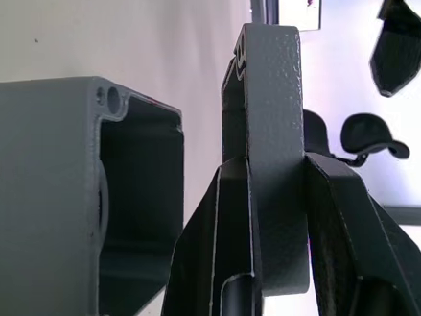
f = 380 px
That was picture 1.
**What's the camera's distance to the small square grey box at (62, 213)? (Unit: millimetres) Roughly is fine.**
93 mm.

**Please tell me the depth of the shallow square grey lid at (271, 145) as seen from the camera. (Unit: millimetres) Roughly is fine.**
94 mm.

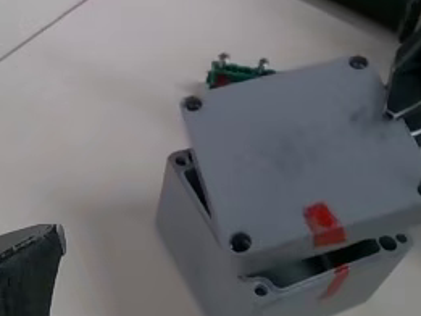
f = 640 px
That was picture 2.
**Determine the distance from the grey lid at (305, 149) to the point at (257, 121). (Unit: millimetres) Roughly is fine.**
21 mm.

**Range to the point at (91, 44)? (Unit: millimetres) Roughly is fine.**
353 mm.

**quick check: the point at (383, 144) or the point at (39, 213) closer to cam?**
The point at (383, 144).

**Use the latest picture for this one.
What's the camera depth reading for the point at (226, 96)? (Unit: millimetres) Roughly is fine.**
244 mm.

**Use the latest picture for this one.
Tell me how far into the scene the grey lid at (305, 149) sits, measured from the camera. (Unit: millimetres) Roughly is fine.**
230 mm.

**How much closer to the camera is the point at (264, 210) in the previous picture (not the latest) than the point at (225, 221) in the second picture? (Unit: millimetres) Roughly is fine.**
121 mm.

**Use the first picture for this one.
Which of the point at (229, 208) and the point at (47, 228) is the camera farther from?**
The point at (47, 228).

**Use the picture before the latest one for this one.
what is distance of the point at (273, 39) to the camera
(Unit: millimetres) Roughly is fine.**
99 mm.

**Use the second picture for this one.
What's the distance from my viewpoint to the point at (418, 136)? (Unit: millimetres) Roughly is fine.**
249 mm.

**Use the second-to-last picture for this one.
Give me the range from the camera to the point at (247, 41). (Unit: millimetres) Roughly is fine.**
98 mm.

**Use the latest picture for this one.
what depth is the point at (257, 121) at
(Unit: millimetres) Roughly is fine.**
237 mm.

